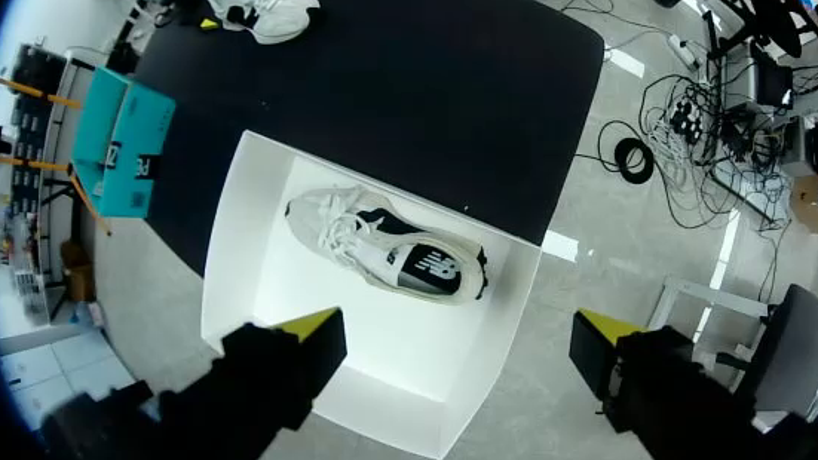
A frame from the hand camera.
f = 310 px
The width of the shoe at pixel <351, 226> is nine centimetres.
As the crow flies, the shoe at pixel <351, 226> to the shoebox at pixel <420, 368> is twenty-five centimetres.
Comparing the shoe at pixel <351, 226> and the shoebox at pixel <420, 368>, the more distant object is the shoebox.
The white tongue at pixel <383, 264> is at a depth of thirty-five centimetres.
